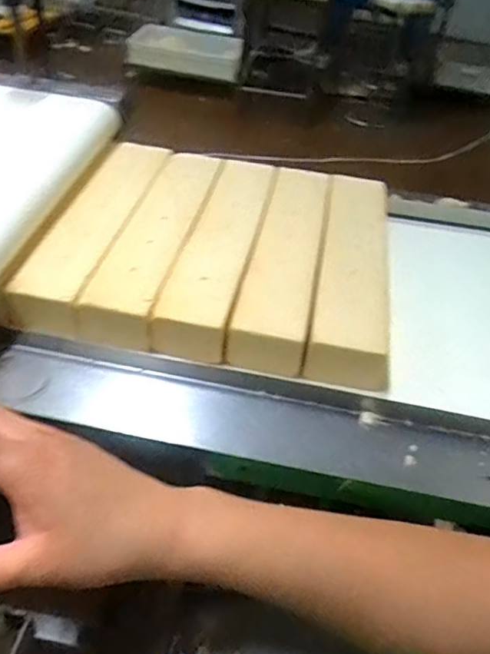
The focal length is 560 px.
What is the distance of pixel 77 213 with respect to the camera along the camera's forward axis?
67.2 centimetres

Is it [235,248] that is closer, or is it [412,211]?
[235,248]

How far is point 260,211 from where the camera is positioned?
716 millimetres

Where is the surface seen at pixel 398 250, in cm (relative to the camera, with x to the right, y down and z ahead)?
(27.1, -13.5, 98.0)

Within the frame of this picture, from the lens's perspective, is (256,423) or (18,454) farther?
(256,423)

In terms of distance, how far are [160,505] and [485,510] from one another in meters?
0.342

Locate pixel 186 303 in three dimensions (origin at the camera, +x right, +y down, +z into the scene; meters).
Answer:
(-0.061, -0.025, 0.581)

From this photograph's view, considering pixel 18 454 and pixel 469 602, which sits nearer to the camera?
pixel 18 454

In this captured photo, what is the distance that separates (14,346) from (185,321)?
18.5 centimetres

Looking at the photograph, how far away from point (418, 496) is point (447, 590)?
0.674ft

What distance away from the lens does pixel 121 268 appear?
623mm

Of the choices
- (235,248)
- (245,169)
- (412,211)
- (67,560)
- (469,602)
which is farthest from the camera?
(412,211)

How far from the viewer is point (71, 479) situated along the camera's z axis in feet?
0.845

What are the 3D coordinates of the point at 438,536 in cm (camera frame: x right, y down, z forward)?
(11.0, 12.0, 31.8)

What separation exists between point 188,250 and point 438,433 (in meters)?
0.338

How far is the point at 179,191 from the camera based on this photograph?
74.7cm

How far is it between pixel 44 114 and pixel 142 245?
0.965 feet

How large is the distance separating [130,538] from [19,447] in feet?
0.221

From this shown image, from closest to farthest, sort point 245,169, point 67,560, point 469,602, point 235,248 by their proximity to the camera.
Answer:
point 67,560
point 469,602
point 235,248
point 245,169

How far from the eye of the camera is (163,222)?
689 mm

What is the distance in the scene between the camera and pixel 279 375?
22.59 inches

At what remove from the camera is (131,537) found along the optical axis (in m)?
0.261

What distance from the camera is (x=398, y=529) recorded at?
1.037 feet
